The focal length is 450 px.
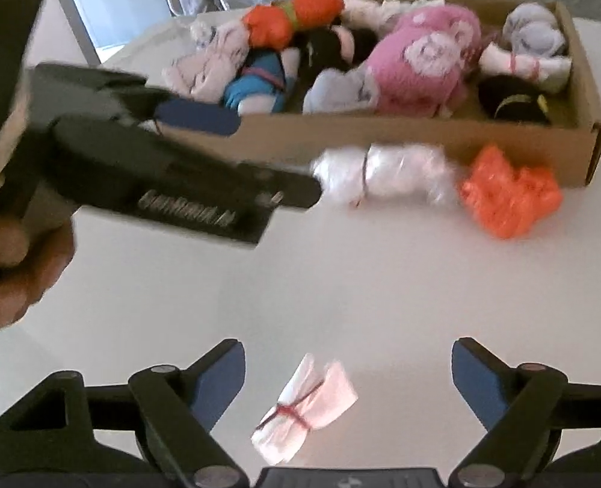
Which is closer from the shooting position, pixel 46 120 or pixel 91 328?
pixel 46 120

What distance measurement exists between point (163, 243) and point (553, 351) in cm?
25.4

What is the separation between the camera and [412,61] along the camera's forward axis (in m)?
0.26

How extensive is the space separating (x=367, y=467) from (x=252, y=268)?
136 millimetres

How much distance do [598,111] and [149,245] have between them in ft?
1.02

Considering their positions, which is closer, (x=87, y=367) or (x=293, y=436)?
(x=293, y=436)

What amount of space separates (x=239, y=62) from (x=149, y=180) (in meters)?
0.24

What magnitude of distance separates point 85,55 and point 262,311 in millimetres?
1688

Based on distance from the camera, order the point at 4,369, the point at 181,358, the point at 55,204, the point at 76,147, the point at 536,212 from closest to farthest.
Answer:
the point at 76,147
the point at 55,204
the point at 536,212
the point at 181,358
the point at 4,369

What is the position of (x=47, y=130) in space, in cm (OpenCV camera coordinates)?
(-9.0, -3.9, 13.6)

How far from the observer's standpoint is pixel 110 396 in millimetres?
82

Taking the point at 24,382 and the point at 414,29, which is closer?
the point at 24,382

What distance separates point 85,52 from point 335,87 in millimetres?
1640

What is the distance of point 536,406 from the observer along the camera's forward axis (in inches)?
2.83

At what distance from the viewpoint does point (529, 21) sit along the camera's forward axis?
1.038 feet

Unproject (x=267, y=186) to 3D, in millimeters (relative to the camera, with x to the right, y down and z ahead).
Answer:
(-13, -23, 175)

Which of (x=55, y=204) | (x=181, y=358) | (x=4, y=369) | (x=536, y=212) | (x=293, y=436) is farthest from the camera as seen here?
(x=4, y=369)

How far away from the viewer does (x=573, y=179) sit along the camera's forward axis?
237 millimetres

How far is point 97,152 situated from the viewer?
0.14 metres

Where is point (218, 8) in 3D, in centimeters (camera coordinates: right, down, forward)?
(-28.7, -77.3, 131.9)

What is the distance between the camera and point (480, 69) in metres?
0.31

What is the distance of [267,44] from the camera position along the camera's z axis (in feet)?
1.15

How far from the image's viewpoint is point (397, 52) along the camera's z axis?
26.8 centimetres
